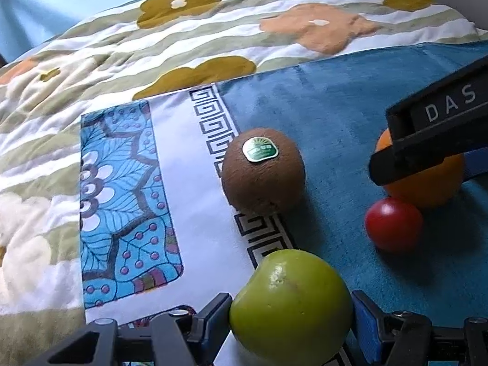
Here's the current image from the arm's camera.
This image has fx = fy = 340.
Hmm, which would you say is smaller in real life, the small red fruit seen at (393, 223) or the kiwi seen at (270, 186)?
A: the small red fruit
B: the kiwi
A
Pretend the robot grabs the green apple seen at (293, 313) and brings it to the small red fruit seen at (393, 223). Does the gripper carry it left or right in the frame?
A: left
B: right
B
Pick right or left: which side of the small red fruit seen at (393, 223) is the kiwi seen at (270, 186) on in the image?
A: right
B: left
B
